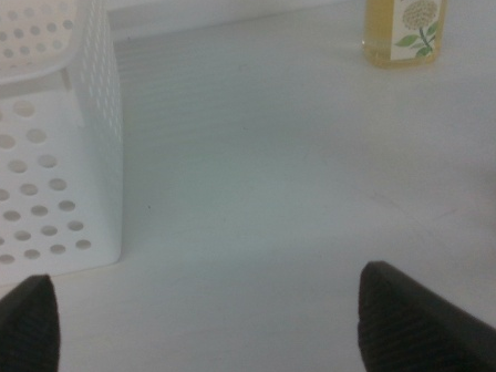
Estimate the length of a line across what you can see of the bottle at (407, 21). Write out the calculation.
Real size ≈ 6.4 cm
Edge pixels: (366, 19), (443, 24)
Apparent size = sqrt((443 - 366)^2 + (24 - 19)^2) = 77 px
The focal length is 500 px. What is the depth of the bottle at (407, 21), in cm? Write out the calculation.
Distance from the camera = focal length * real size / apparent size = 500 * 6.4 / 77 = 41.6 cm
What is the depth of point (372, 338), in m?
0.111
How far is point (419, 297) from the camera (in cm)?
9.6
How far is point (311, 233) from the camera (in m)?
0.316
